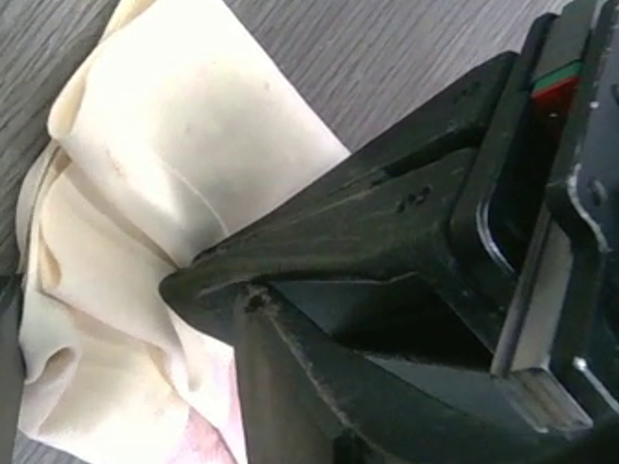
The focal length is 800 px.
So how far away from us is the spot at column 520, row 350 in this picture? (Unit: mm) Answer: 90
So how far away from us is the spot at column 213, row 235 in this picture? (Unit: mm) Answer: 159
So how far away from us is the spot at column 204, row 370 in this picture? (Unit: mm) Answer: 175
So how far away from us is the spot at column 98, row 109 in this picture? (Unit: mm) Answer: 135
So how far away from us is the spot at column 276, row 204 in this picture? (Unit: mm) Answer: 168
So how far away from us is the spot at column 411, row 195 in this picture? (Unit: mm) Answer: 118
